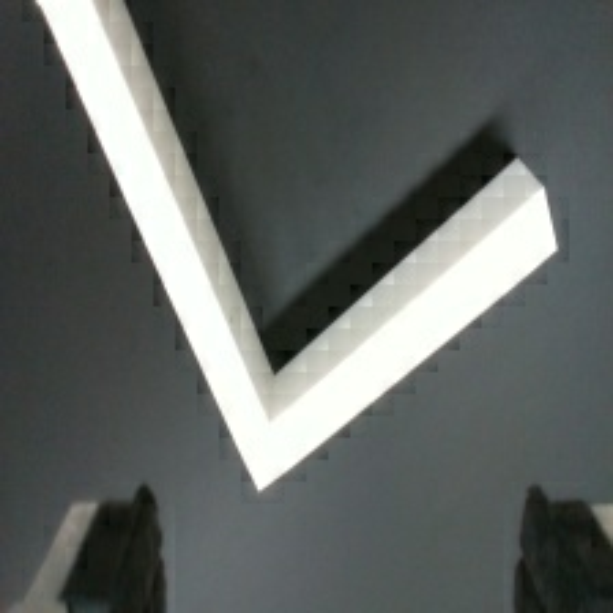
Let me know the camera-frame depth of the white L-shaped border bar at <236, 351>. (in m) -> The white L-shaped border bar at <236, 351> sits about 0.228 metres away.
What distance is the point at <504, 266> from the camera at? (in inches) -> I'd estimate 8.6 inches.
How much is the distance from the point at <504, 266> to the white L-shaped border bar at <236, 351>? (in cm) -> Close to 13.9 centimetres.
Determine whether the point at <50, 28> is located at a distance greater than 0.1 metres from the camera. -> yes
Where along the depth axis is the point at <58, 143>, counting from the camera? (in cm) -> Estimated at 22.9 centimetres.
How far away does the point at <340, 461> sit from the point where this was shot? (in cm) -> I'd say 27.8 centimetres.
